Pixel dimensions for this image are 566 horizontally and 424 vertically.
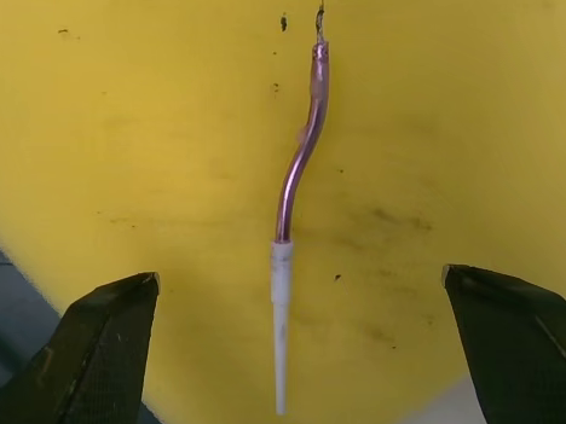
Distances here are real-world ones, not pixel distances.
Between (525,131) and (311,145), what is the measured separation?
0.044 meters

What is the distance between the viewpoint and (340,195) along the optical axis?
0.329ft

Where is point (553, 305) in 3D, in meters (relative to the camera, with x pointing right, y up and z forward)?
(0.044, -0.015, 0.076)

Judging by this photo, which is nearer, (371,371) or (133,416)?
(133,416)

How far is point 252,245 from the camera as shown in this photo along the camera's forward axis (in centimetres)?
10.2

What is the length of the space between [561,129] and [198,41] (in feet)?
0.247

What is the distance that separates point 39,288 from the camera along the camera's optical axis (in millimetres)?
103

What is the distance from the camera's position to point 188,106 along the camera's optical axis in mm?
96

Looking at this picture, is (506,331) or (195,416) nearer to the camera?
(506,331)

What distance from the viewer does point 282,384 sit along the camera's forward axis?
11.0 cm

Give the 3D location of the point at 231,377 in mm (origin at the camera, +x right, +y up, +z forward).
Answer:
(-12, -39, 109)

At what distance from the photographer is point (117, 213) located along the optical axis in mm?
101

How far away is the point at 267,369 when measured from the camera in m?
0.109

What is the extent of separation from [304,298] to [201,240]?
0.087 feet

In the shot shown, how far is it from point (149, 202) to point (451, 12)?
7.1 cm

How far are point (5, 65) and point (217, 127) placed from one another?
0.045 meters

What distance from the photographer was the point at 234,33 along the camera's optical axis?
9.3 cm

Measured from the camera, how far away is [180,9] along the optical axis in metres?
0.092

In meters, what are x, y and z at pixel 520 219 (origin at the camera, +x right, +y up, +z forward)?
(0.051, -0.002, 0.101)

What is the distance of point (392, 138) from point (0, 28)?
0.082 m

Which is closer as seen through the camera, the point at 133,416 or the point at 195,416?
the point at 133,416
